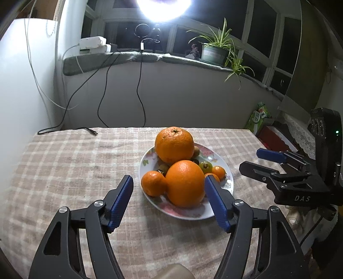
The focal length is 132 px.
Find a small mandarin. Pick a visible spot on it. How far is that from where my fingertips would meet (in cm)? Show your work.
Where the fingertips would meet: pixel (168, 177), depth ≈ 13.1 cm
Small mandarin: pixel (153, 183), depth ≈ 17.0 cm
Ahead = object depth − fingertip depth = 17.0 − 13.1 = 3.9 cm
Right of the fingertips ≈ -2.1 cm
Down from the fingertips ≈ 2.0 cm
Straight-line distance = √(ahead² + right² + down²) = √(3.9² + (-2.1)² + 2.0²) = 4.9 cm
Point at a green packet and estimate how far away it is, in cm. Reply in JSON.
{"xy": [258, 117], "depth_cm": 76.2}
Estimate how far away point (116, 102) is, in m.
0.54
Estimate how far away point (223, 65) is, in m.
0.59
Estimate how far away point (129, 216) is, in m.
0.18
